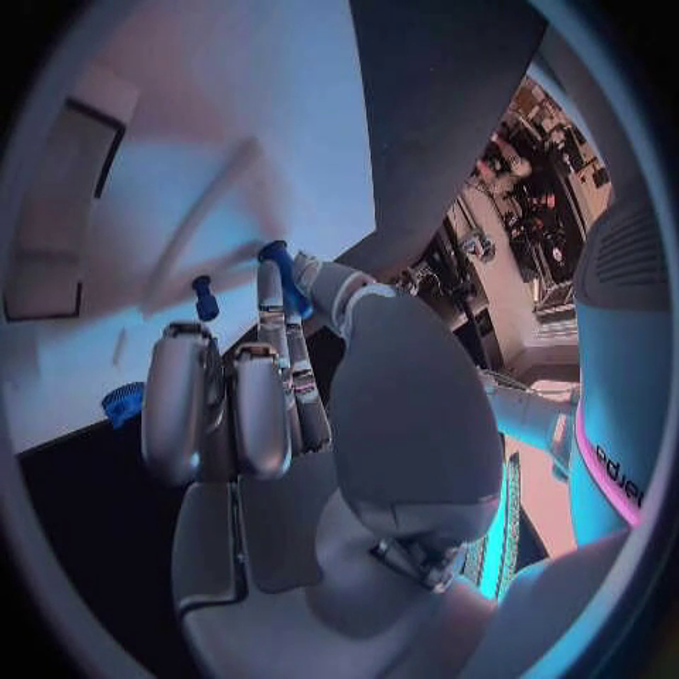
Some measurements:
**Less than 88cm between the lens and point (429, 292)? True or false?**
False

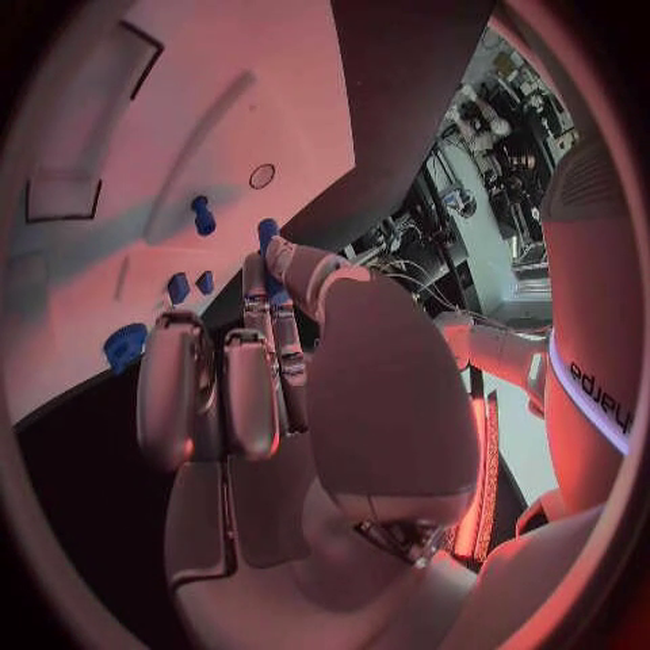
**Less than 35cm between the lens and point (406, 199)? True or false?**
False

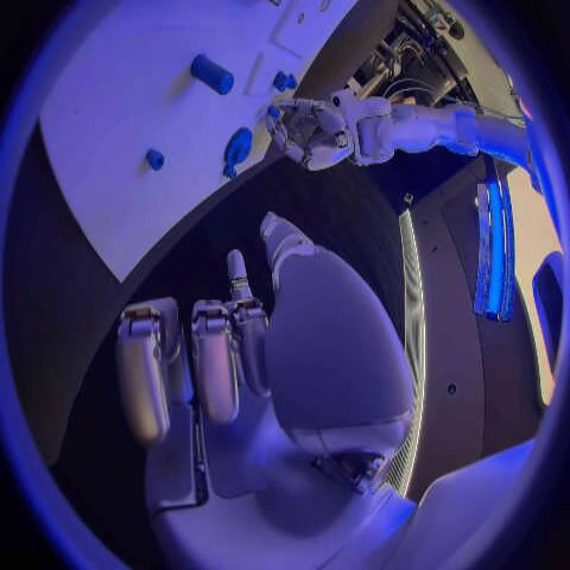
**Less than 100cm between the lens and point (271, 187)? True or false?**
True

